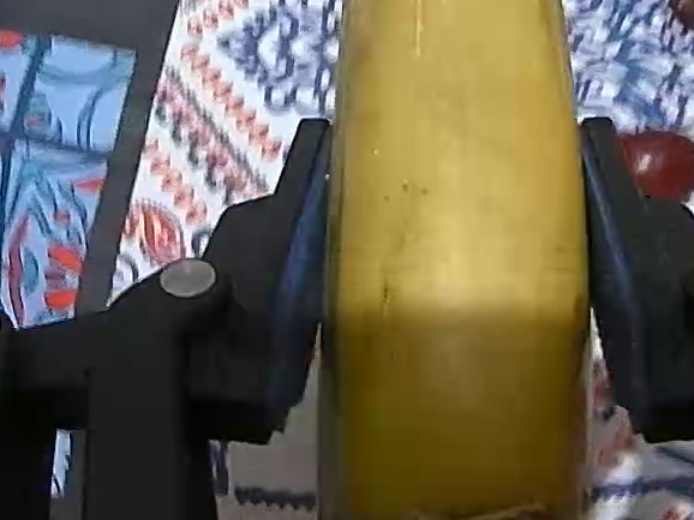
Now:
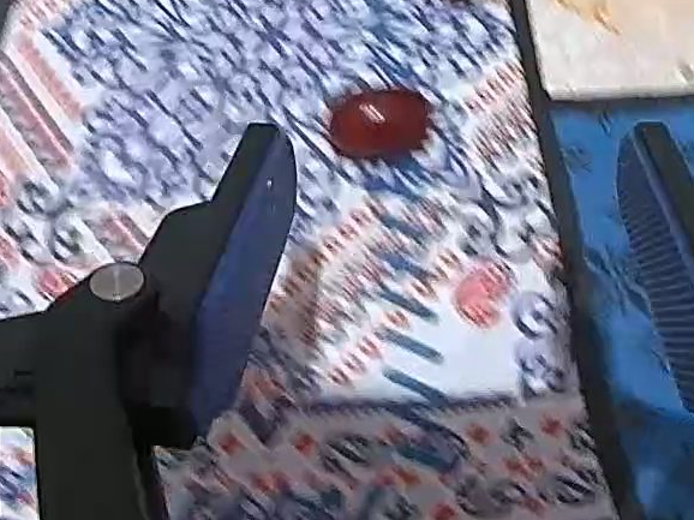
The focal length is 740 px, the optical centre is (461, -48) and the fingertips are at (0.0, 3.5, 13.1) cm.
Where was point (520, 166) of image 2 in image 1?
out of view
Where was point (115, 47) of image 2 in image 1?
[314, 68]
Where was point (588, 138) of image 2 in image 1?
out of view
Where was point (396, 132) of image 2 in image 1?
[671, 181]
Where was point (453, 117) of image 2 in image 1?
out of view
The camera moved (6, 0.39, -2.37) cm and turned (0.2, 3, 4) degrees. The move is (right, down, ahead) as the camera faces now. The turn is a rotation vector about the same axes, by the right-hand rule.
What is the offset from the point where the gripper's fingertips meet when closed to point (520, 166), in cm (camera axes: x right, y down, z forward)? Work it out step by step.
Same point in image 1: out of view, so can't triangulate
Depth by eye: about 19.5 cm
Right of the camera: about 1.6 cm
Down from the camera: about 5.8 cm
Offset = (right, down, depth) - fingertips = (1.6, 5.8, 19.5) - (0.0, 3.5, 13.1) = (1.6, 2.3, 6.4) cm
Between the fingers? no
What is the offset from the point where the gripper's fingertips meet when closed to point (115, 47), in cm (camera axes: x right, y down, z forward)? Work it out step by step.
Same point in image 1: (314, 68)
Lens distortion: too large to triangulate
Depth by eye: about 20.4 cm
Right of the camera: about -10.4 cm
Down from the camera: about 2.9 cm
Offset = (right, down, depth) - fingertips = (-10.4, 2.9, 20.4) - (0.0, 3.5, 13.1) = (-10.4, -0.6, 7.3) cm
Between the fingers? no
